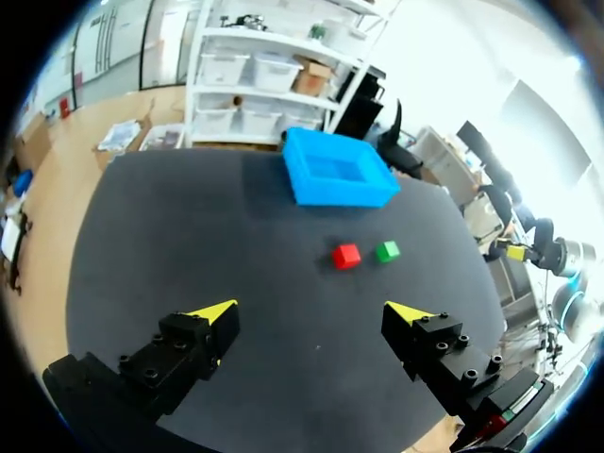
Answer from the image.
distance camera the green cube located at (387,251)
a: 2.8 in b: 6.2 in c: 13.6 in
c
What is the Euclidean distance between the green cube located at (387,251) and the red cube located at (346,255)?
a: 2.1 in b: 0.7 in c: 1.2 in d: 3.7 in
d
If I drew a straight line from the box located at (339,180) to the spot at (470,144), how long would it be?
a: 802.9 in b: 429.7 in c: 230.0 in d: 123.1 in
d
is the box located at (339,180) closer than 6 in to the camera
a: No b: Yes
a
